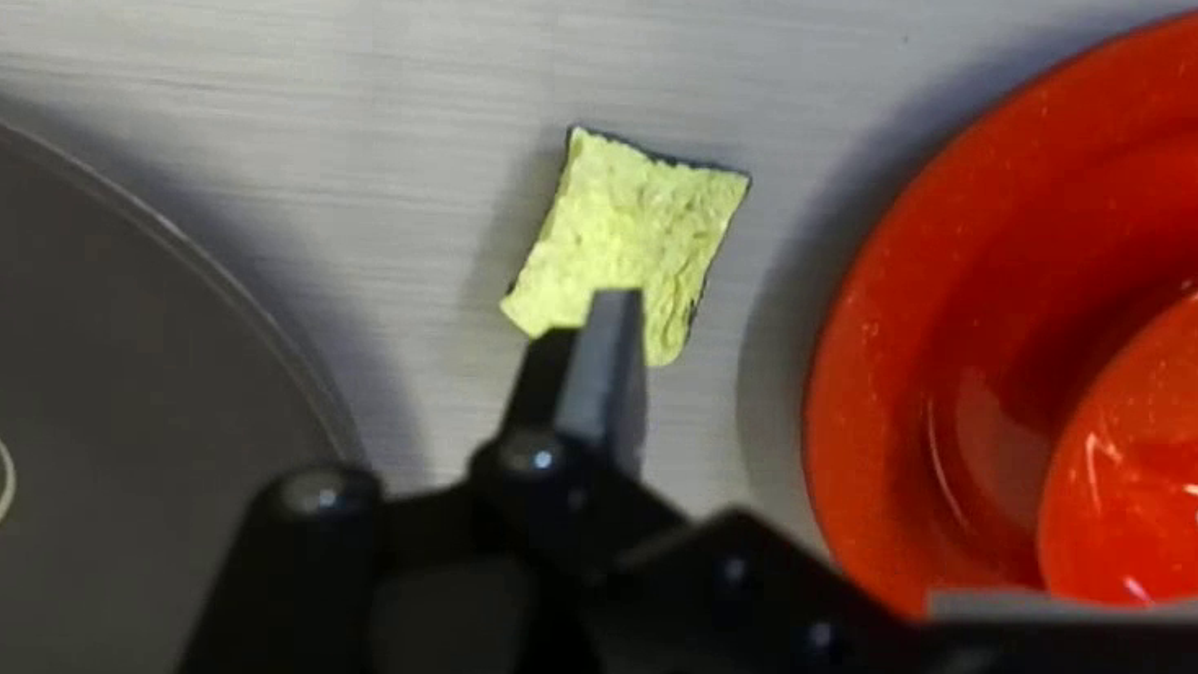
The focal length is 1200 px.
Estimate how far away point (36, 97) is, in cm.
32.7
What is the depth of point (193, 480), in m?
0.38
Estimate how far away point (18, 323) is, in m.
0.36
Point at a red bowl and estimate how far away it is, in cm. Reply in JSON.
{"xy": [1190, 503], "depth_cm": 37.8}
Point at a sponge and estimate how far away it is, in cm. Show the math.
Position in the image: (640, 214)
Edge pixels: (546, 218), (703, 282)
Size in the image = sqrt((703 - 546)^2 + (282 - 218)^2) = 170 px
Actual size ≈ 4.7 cm
Depth = focal length * actual size / size in the image = 1200 * 4.7 / 170 = 33.2 cm
